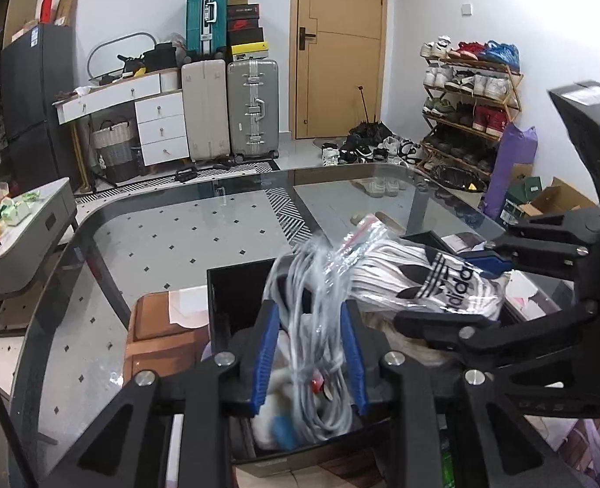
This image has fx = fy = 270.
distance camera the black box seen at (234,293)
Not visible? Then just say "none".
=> 0.177 m
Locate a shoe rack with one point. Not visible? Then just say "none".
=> (470,96)
